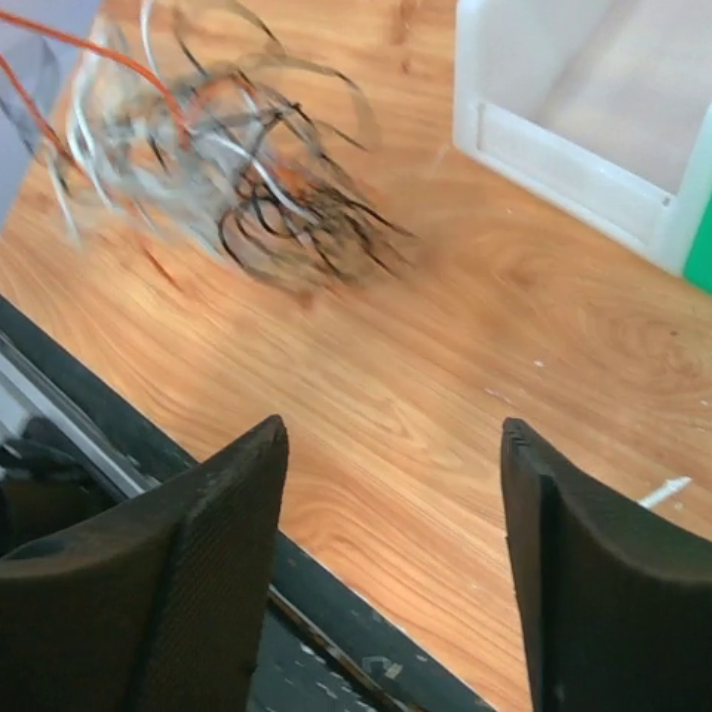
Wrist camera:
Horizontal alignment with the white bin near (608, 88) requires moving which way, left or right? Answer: Right.
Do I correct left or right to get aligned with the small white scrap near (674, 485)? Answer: Right.
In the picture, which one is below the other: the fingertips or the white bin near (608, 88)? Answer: The fingertips.
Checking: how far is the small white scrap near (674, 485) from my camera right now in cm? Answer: 25 centimeters.
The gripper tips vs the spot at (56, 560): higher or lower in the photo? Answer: Higher.
